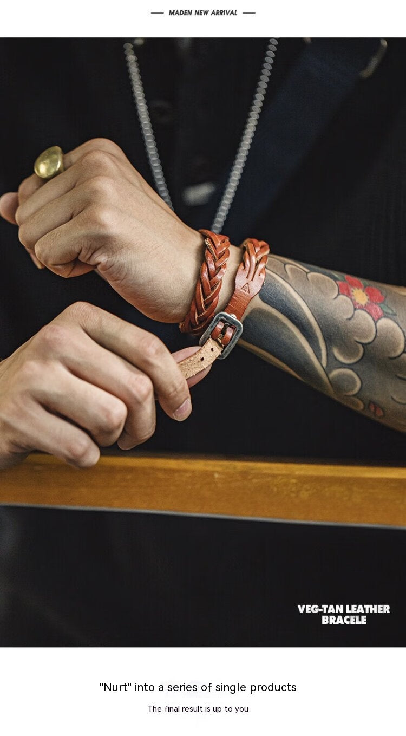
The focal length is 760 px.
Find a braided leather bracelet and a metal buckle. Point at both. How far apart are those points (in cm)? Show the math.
Braided leather bracelet: at (233, 310), depth ~ 44.6 cm
Metal buckle: at (227, 323), depth ~ 43.9 cm
Gap across the image ~ 0.9 cm
Depth gap = 44.6 - 43.9 = 0.7 cm
Straight-line distance = sqrt(gap across the image**2 + depth gap**2) = sqrt(0.9**2 + 0.7**2) = 1.1 cm
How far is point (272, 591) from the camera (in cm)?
58.3
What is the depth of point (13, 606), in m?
0.612
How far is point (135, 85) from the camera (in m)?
0.656
